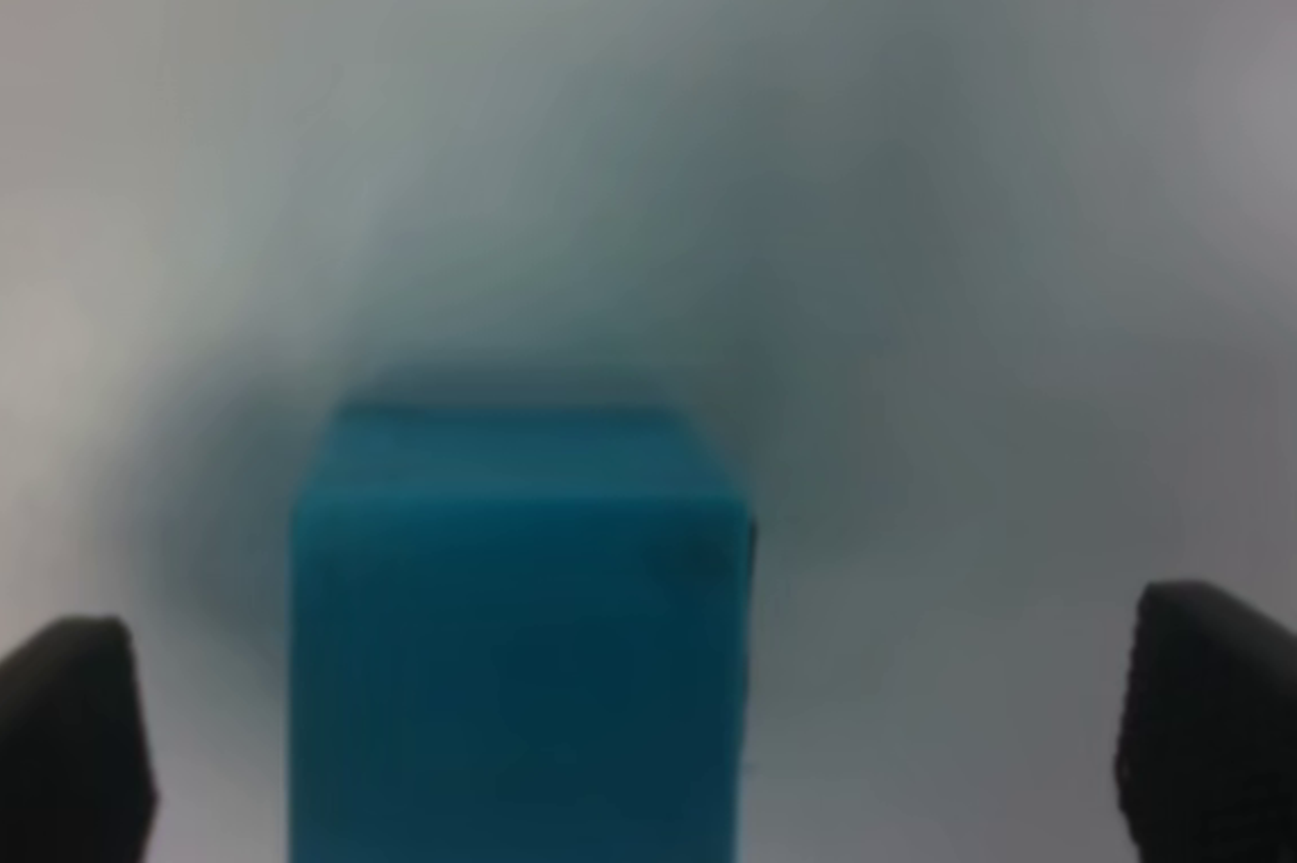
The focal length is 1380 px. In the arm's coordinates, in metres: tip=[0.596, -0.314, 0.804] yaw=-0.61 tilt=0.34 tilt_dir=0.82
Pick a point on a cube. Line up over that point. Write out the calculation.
Cube: pixel (514, 648)
Spot straight below the gripper: (603, 664)
Gap right in the picture: about -0.008 m
Gap up in the picture: about 0.003 m
Picture right, in the arm's axes = (cos(yaw), sin(yaw)) = (cos(-0.61), sin(-0.61)) = (0.820, -0.573)
Picture up, in the arm's axes = (-sin(yaw), cos(yaw)) = (0.573, 0.820)
Move = gap right * picture right + gap up * picture up = -0.008 * (0.820, -0.573) + 0.003 * (0.573, 0.820) = (-0.005, 0.007) m
Goal = tip + move = (0.596, -0.314) + (-0.005, 0.007) = (0.591, -0.307) m
Distance to move = sqrt((-0.005)^2 + 0.007^2) = 0.009 m
Lined up before the move (within 0.02 m)? 0.009 < 0.02, so yes
